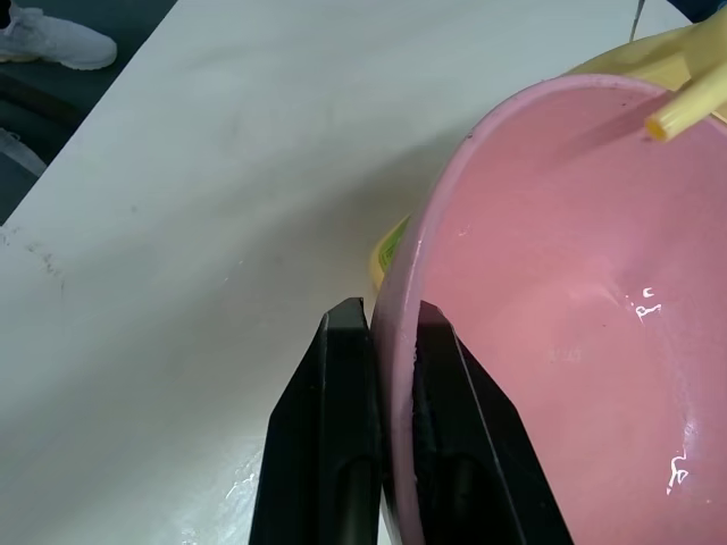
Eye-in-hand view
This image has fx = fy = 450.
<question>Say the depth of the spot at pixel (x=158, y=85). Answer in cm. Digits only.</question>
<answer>26.1</answer>
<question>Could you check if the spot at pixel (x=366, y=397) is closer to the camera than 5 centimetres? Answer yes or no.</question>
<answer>no</answer>
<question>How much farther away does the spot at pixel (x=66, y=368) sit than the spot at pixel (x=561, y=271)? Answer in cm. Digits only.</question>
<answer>5.9</answer>
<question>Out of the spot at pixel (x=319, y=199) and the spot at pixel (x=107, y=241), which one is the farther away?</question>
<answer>spot at pixel (x=319, y=199)</answer>
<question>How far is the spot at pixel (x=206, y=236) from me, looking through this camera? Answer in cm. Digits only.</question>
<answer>24.0</answer>
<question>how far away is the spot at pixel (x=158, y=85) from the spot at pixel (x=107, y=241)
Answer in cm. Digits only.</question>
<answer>10.1</answer>
